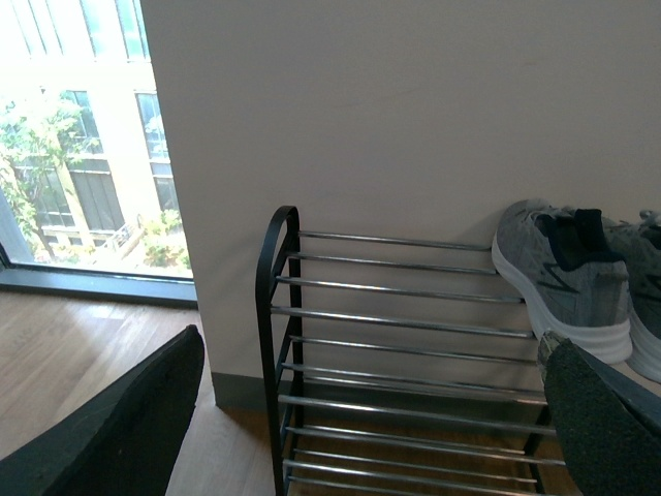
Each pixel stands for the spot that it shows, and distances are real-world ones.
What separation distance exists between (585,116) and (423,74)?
7.54 inches

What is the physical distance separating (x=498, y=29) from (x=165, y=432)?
0.50 m

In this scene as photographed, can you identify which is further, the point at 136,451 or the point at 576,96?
the point at 576,96

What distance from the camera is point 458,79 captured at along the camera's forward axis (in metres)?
0.47

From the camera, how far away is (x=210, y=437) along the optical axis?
0.80 meters

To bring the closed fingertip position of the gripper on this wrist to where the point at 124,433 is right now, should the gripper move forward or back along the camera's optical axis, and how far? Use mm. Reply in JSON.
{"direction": "back", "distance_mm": 32}

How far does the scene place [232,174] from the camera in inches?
22.06

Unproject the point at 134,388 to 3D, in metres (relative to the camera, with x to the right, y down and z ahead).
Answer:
(-0.036, 0.025, 0.076)

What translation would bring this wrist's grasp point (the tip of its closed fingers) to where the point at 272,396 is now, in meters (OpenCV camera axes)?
(-0.079, 0.149, 0.392)

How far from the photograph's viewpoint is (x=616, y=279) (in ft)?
1.08

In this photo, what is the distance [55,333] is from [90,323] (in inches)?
3.31

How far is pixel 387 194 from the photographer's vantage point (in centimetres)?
54.1

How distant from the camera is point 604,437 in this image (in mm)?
77

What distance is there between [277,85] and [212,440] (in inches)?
25.94

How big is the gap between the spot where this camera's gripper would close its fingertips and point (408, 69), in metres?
0.44

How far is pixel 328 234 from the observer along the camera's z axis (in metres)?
0.57

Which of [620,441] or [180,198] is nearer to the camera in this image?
[620,441]

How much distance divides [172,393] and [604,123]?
55.1 centimetres

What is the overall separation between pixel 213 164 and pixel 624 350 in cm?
50.3

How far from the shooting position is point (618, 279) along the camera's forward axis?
0.33 m

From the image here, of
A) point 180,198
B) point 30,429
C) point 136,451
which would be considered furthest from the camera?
point 30,429

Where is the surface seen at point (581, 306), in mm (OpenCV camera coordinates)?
(213, 44, 347)

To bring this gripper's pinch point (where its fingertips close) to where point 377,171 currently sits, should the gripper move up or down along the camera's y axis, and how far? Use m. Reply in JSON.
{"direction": "up", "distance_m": 0.128}

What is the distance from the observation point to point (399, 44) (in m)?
0.46

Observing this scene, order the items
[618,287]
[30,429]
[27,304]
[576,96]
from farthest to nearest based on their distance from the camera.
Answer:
[27,304], [30,429], [576,96], [618,287]

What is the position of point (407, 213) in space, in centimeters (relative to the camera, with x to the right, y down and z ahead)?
(10.2, -5.4, 54.9)

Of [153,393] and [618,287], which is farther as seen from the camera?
[618,287]
